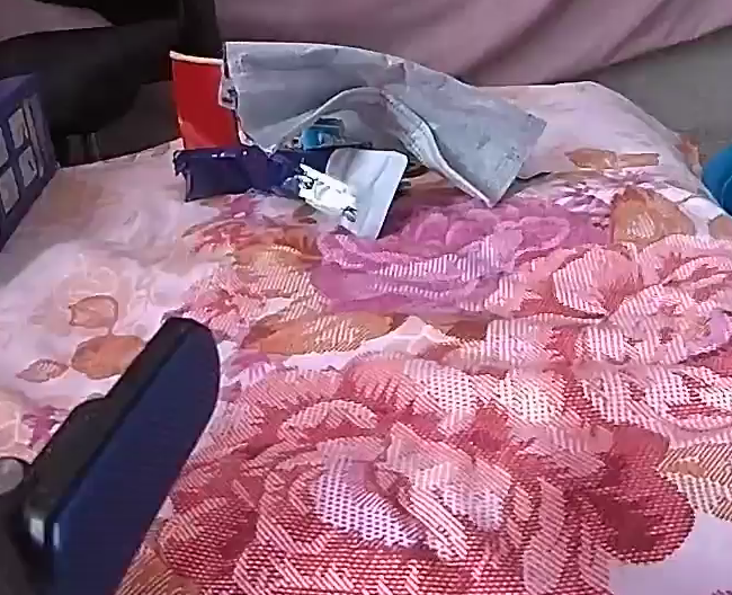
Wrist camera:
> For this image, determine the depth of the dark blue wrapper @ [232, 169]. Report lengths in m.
0.378
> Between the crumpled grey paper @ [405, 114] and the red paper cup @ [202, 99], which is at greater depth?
red paper cup
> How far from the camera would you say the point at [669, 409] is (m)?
0.187
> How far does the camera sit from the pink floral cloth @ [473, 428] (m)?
0.198
